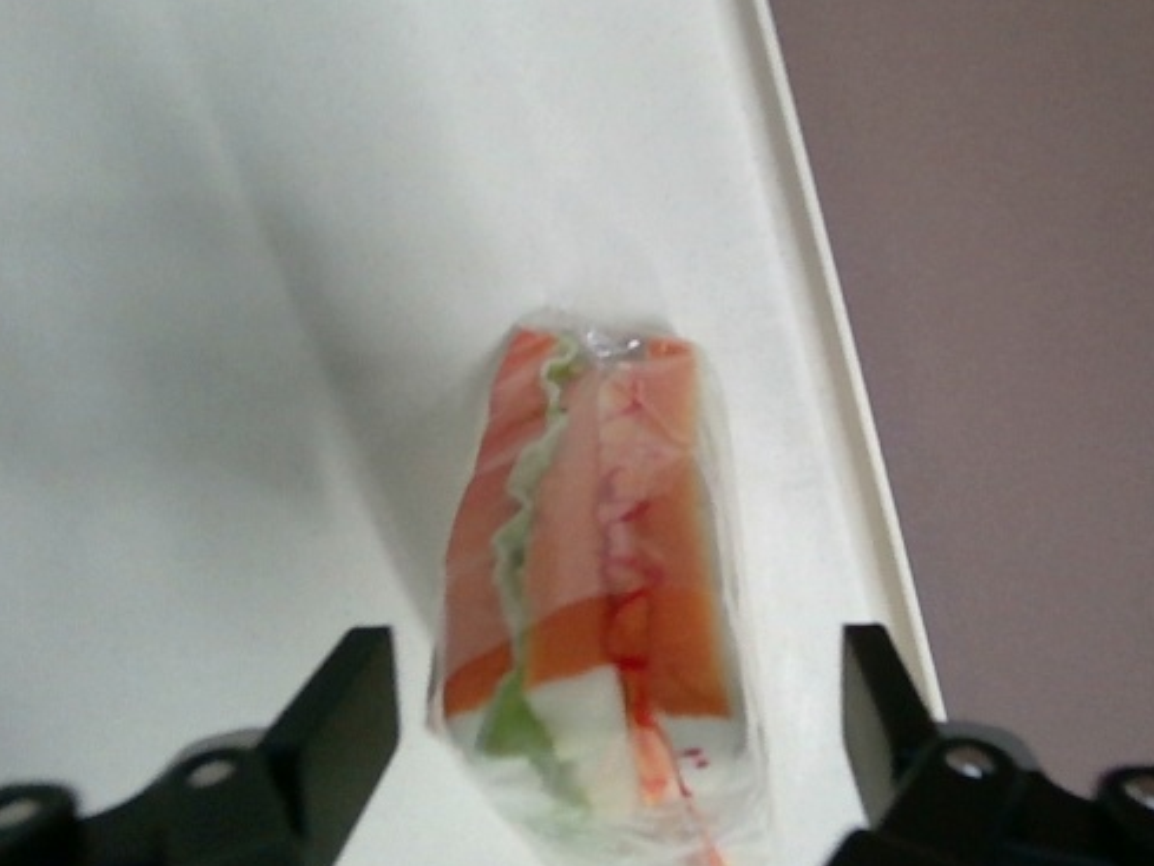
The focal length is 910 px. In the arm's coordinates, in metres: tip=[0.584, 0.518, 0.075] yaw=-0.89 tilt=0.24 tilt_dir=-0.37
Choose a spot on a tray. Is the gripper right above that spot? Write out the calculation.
Tray: pixel (201, 121)
Going straight down, the gripper lands at: (625, 646)
Error right in the image ≈ -0.088 m
Error up in the image ≈ 0.105 m
Image right, in the arm's axes = (cos(yaw), sin(yaw)) = (cos(-0.89), sin(-0.89)) = (0.629, -0.777)
Image up, in the arm's axes = (-sin(yaw), cos(yaw)) = (0.777, 0.629)
Move = error right × image right + error up × image up = -0.088 × (0.629, -0.777) + 0.105 × (0.777, 0.629) = (0.026, 0.134) m
New position = tip + move = (0.584, 0.518) + (0.026, 0.134) = (0.610, 0.652) m
Distance to move = √(0.026² + 0.134²) = 0.136 m
Lined up (within 0.02 m)? 0.136 ≥ 0.02, so no
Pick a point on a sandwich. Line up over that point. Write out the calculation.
Sandwich: pixel (591, 546)
Going straight down, the gripper lands at: (625, 646)
Error right in the image ≈ -0.006 m
Error up in the image ≈ 0.019 m
Image right, in the arm's axes = (cos(yaw), sin(yaw)) = (cos(-0.89), sin(-0.89)) = (0.629, -0.777)
Image up, in the arm's axes = (-sin(yaw), cos(yaw)) = (0.777, 0.629)
Move = error right × image right + error up × image up = -0.006 × (0.629, -0.777) + 0.019 × (0.777, 0.629) = (0.011, 0.017) m
New position = tip + move = (0.584, 0.518) + (0.011, 0.017) = (0.595, 0.535) m
Distance to move = √(0.011² + 0.017²) = 0.02025 m
Lined up already (within 0.02 m)? 0.02025 ≥ 0.02, so no
